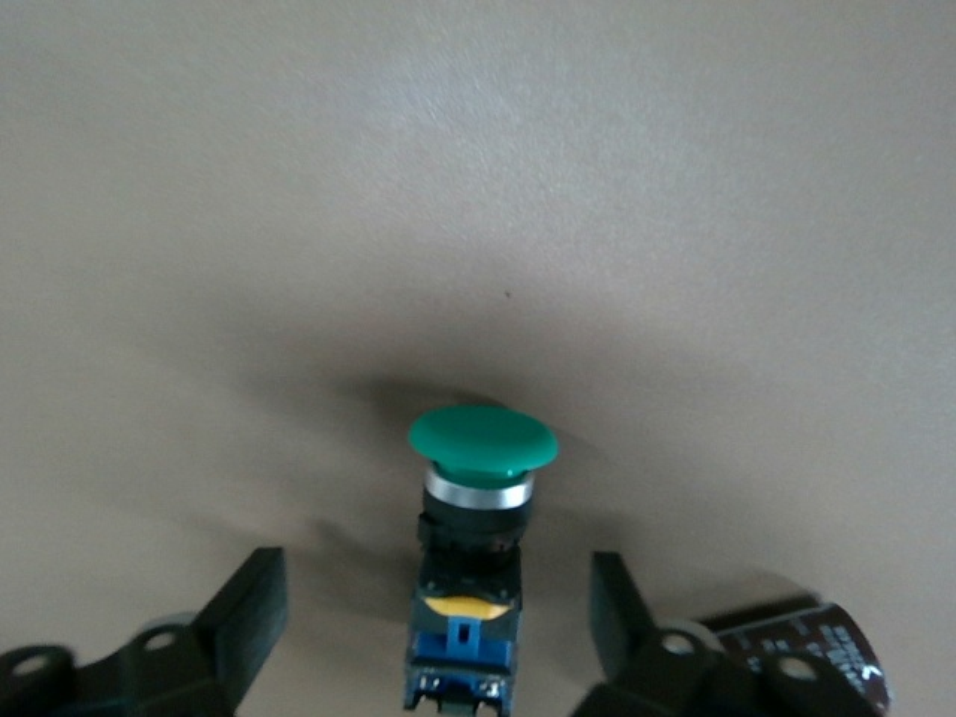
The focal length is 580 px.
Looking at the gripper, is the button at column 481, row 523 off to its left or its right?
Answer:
Right.
